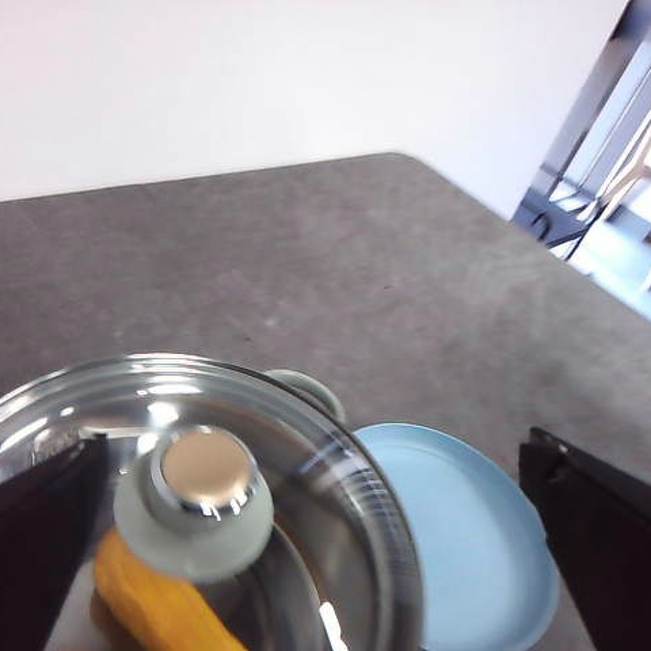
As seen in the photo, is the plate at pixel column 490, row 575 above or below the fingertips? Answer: The plate at pixel column 490, row 575 appears below the fingertips in the photo.
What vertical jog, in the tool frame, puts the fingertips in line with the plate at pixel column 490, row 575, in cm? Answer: The gripper should go 28.3 cm down.
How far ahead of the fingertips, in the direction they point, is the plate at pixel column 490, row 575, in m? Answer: 0.282 m.
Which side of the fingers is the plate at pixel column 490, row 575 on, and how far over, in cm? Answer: About 13.4 cm to the right, I think.
